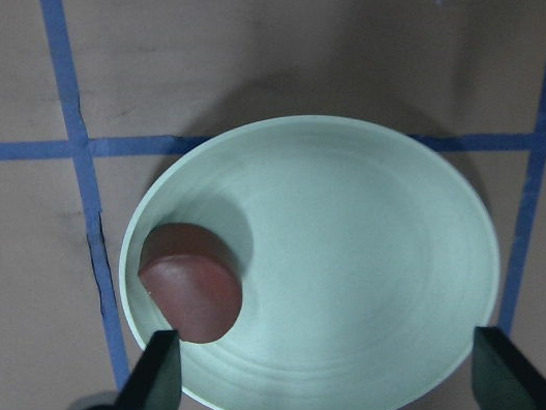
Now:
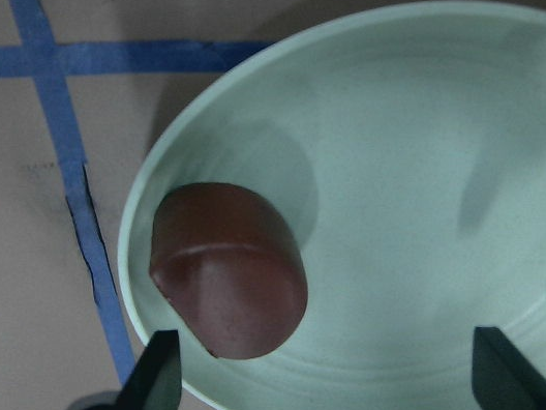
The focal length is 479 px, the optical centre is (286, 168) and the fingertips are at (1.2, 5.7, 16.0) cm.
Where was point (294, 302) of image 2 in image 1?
[233, 297]
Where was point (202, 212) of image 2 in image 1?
[173, 239]
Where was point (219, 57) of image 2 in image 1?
[186, 145]
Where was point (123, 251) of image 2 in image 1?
[123, 265]
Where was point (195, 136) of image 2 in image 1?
[170, 191]
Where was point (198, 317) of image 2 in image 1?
[168, 305]
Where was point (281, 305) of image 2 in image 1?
[224, 298]
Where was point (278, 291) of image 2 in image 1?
[222, 288]
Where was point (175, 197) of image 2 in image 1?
[157, 231]
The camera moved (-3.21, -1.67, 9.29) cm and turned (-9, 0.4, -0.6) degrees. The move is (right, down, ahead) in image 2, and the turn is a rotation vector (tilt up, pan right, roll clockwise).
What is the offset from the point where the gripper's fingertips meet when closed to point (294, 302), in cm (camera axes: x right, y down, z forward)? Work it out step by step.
In image 1: (233, 297)
Lens distortion: small
With the camera's turn undone = (233, 297) rotated by (9, -0.4, 0.6) degrees = (230, 218)
Parallax in y = 218 − 302 = -84 px
Pixels from centre = 218 − 168 = 50 px
Depth = (focal length × move down − pixels from centre × move ahead) / parallax = (479 × (-1.67) − 50 × 9.29) / (-84) = (-799.93 − 464.5) / (-84) = -1264.43 / (-84) = 15.1 cm
Right of the camera = (x − centre x) × depth / focal length = (294 − 286) × 15.1 / 479 = 0.3 cm
Down from the camera = (y − centre y) × depth / focal length = (302 − 168) × 15.1 / 479 = 4.2 cm
Offset = (right, down, depth) − fingertips = (0.3, 4.2, 15.1) − (1.2, 5.7, 16.0) = (-0.9, -1.5, -0.9) cm
If I closed now, would that point be between the fingertips? maybe
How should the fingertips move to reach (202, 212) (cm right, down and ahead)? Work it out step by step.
In image 1: (173, 239)
Lens distortion: small
With the camera's turn undone = (173, 239) rotated by (9, -0.4, 0.6) degrees = (170, 162)
Parallax in y = 162 − 212 = -50 px
Pixels from centre = 162 − 168 = -6 px
Depth = (focal length × move down − pixels from centre × move ahead) / parallax = (479 × (-1.67) − (-6) × 9.29) / (-50) = (-799.93 − (-55.74)) / (-50) = -744.19 / (-50) = 14.9 cm
Right of the camera = (x − centre x) × depth / focal length = (202 − 286) × 14.9 / 479 = -2.6 cm
Down from the camera = (y − centre y) × depth / focal length = (212 − 168) × 14.9 / 479 = 1.4 cm
Offset = (right, down, depth) − fingertips = (-2.6, 1.4, 14.9) − (1.2, 5.7, 16.0) = (-3.8, -4.3, -1.1) cm
If I closed now, would that point be between the fingertips? no
